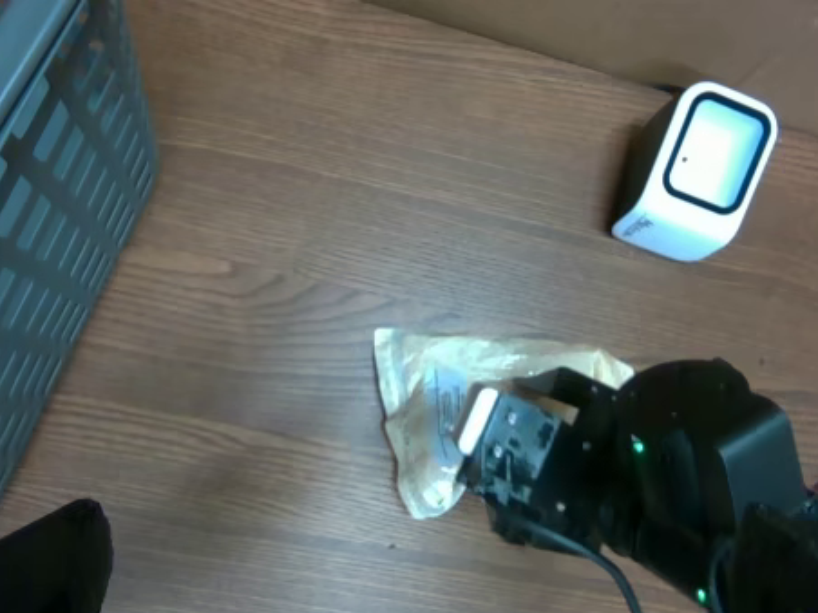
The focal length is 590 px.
> Question for the scene: gripper goes 43 cm ahead in its facing direction — is the grey plastic basket @ (33, 205) still beyond it?
No.
> For alignment with the grey plastic basket @ (33, 205), how should the TCP move across and up or down in its own frame? Reply in plain English.
I'd say 17 cm to the left and 1 cm up.
